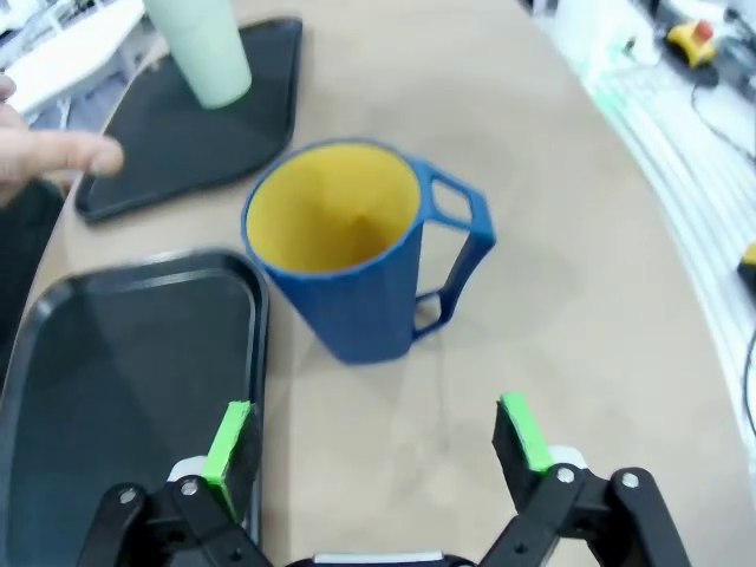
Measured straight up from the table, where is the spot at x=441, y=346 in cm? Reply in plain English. Its height is 0.0 centimeters.
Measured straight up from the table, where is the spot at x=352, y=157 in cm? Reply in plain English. Its height is 10.6 centimeters.
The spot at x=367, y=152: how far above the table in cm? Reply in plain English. Its height is 11.1 centimeters.
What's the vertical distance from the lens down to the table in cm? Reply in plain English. The camera is at 24.1 centimeters.
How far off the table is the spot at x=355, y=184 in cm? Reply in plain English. Its height is 8.9 centimeters.
